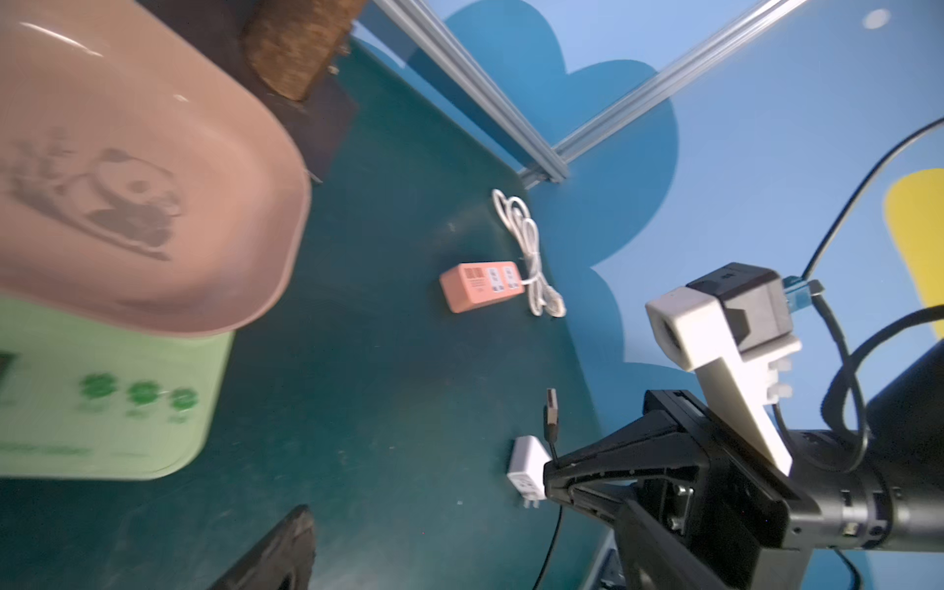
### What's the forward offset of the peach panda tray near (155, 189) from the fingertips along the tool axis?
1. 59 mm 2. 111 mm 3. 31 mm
2.

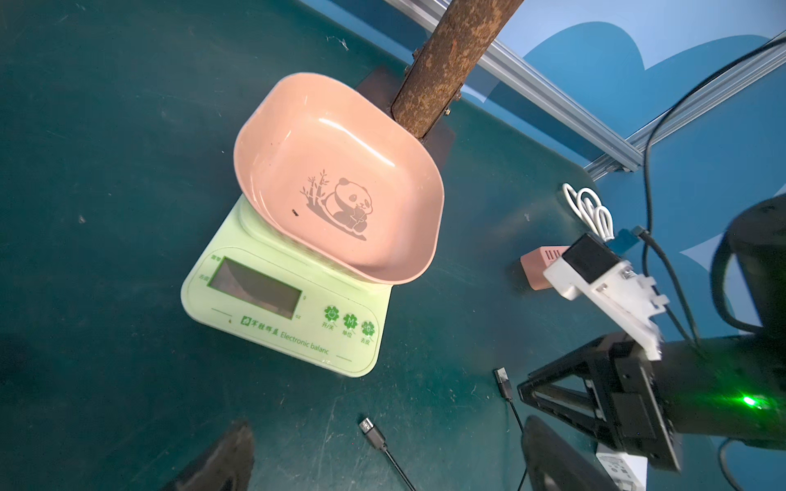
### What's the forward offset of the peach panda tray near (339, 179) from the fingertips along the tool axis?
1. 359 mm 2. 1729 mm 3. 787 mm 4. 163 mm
4.

